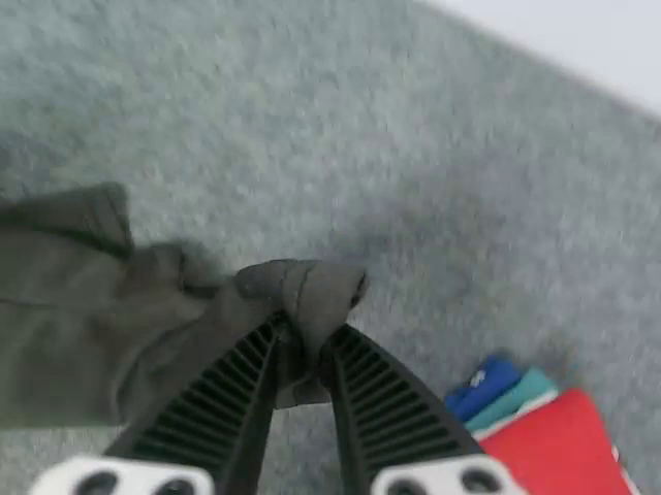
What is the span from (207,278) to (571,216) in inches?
10.93

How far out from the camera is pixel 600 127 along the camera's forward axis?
38.0 centimetres

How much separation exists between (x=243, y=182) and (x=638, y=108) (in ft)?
1.089

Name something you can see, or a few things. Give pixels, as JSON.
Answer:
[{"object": "shirt", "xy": [300, 287]}]

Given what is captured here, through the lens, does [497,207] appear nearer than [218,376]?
No

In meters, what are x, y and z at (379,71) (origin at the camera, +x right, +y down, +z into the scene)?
(0.039, -0.126, 0.344)

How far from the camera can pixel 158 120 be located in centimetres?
30.7

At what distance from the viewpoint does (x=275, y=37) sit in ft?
1.084

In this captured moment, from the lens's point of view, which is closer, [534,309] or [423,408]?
[423,408]

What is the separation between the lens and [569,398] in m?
0.285

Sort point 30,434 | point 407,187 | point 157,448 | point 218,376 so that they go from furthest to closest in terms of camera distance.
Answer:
1. point 407,187
2. point 30,434
3. point 218,376
4. point 157,448

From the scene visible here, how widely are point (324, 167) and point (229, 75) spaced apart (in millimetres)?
89

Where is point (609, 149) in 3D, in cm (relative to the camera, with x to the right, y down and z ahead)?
(22.8, -7.6, 37.9)

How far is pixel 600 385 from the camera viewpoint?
354 mm

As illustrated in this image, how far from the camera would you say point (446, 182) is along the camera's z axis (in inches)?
13.61

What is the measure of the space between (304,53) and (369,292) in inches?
6.90

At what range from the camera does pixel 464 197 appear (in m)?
0.347

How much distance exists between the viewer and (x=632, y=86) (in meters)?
0.379
